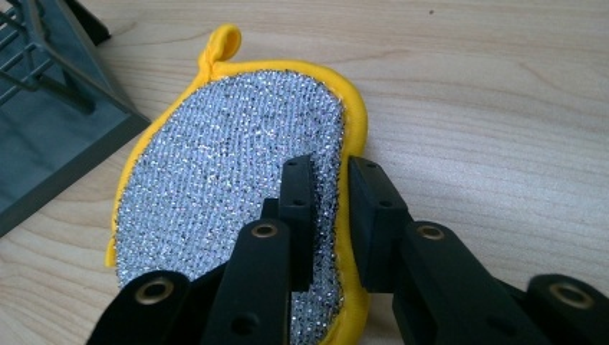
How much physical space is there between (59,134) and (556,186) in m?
0.23

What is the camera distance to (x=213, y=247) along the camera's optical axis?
0.10 metres

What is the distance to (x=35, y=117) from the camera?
0.555 feet

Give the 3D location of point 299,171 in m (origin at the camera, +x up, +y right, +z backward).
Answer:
(0.000, -0.001, -0.093)

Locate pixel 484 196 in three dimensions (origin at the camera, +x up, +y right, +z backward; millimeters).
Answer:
(-9, 66, -113)

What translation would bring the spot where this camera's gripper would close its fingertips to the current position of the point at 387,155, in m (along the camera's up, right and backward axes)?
(0.013, 0.025, -0.016)

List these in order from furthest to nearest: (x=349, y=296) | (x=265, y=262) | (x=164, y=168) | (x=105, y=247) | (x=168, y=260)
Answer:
1. (x=105, y=247)
2. (x=164, y=168)
3. (x=168, y=260)
4. (x=349, y=296)
5. (x=265, y=262)

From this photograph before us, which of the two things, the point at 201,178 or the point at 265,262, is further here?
the point at 201,178

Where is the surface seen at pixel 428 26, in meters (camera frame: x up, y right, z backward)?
(0.066, 0.057, -0.142)

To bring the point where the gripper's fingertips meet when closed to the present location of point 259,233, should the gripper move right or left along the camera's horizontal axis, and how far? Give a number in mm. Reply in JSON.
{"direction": "left", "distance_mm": 19}

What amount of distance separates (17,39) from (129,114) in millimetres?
73

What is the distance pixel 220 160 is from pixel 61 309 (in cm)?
11.7

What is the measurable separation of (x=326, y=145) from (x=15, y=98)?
184 millimetres

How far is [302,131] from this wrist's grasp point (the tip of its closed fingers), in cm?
2.3

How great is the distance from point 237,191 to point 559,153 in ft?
0.38

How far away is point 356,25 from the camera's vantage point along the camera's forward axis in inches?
6.05

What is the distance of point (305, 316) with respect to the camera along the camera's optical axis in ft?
0.28

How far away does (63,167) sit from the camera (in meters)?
0.16

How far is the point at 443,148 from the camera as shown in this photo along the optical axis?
12.3 centimetres

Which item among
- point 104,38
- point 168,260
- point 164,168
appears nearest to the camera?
point 168,260

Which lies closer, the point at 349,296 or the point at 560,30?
the point at 349,296

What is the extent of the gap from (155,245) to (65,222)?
0.297ft

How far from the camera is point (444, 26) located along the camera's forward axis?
5.49 inches

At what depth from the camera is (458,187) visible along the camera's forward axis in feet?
0.38

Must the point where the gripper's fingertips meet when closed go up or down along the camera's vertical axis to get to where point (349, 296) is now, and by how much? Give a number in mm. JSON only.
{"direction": "down", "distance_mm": 28}

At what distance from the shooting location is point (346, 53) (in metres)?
0.15

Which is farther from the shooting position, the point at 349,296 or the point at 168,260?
the point at 168,260
